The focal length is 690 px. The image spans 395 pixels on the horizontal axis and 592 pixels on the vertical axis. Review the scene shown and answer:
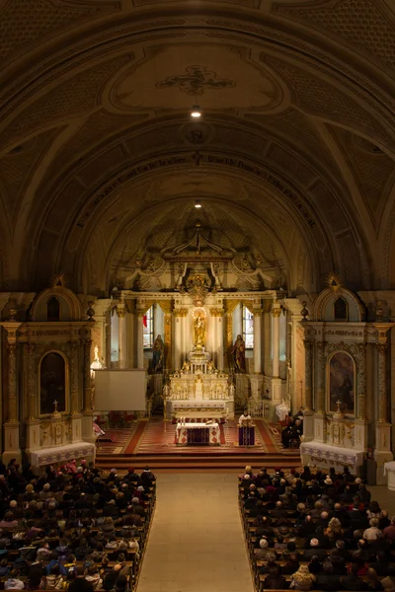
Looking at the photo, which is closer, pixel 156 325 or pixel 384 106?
pixel 384 106

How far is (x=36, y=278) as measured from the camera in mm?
21984

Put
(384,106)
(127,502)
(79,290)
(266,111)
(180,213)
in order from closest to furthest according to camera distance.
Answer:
1. (384,106)
2. (127,502)
3. (266,111)
4. (79,290)
5. (180,213)

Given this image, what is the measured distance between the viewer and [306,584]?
10742 millimetres

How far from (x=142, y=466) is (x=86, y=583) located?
13.1 metres

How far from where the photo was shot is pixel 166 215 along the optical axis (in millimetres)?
31391

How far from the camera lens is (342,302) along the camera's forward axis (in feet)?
72.5

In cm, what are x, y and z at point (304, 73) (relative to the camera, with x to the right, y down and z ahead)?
(242, -502, 1548)

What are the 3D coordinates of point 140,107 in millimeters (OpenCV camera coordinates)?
(-1580, -5262, 19109)

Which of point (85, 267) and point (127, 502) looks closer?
point (127, 502)

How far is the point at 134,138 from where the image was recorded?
21594mm

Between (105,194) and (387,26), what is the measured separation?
1245 cm

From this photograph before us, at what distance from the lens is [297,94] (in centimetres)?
1691

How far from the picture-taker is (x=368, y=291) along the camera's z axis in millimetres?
21172

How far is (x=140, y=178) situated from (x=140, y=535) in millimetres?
12433

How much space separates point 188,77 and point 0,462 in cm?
1169

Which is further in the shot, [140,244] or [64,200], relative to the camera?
[140,244]

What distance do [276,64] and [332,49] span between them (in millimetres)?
2203

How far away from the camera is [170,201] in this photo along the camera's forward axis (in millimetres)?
28531

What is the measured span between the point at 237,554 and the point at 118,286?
1700cm

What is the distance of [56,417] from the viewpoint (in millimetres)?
21953

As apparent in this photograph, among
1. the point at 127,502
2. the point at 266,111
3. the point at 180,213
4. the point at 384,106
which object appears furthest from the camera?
the point at 180,213

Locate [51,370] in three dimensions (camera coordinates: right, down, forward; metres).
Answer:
(-4.70, 2.41, 22.17)
